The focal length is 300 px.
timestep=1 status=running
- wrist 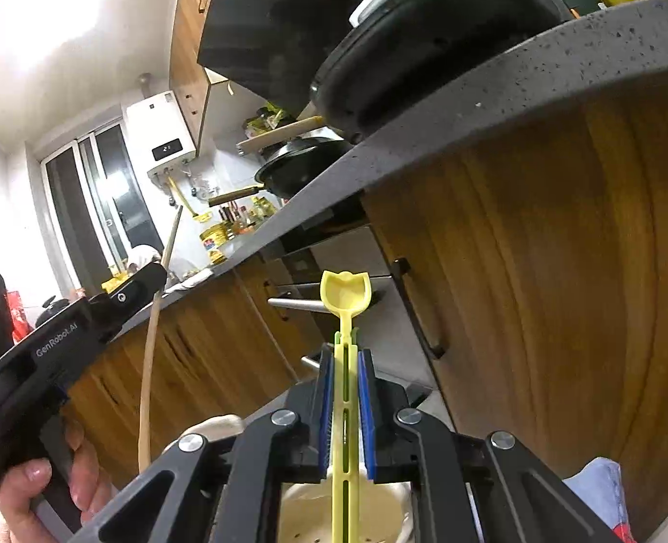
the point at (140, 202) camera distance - 1.693m
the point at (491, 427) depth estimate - 0.356m
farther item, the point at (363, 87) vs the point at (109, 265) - the point at (109, 265)
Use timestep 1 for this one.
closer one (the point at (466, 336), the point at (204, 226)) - the point at (466, 336)
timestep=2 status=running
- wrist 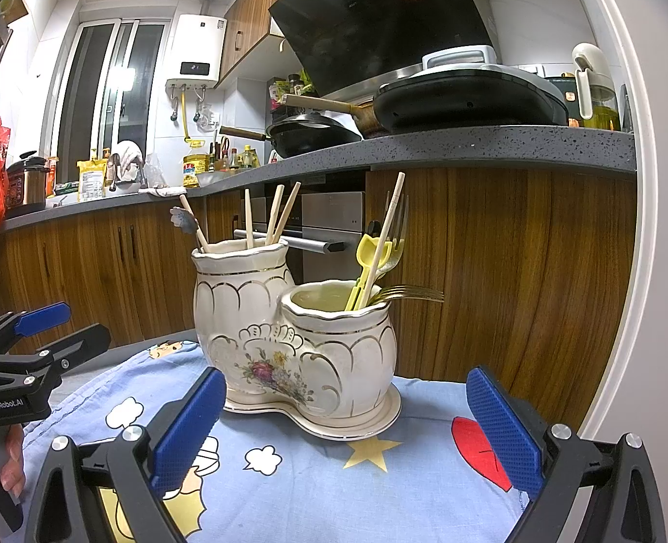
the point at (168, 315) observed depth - 1.279m
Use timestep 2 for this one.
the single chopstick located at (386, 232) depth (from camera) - 0.211m
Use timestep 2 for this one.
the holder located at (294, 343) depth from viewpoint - 0.198m
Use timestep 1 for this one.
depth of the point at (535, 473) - 0.048m
